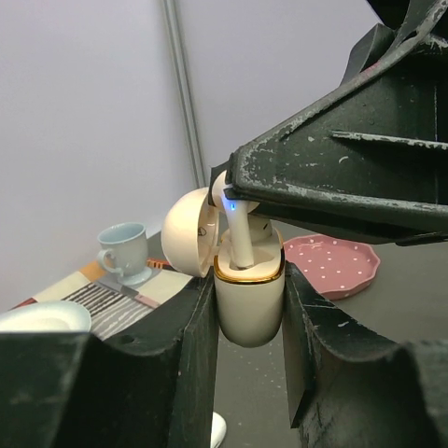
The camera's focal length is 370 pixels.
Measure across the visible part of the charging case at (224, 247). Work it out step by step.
True size ≈ 5.2 cm
Opposite edges: (185, 196), (280, 321)
Size in pixels = √((280 − 185)² + (321 − 196)²) = 157 px
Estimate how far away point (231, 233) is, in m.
0.111
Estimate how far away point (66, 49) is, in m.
0.670
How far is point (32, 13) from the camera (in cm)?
61.2
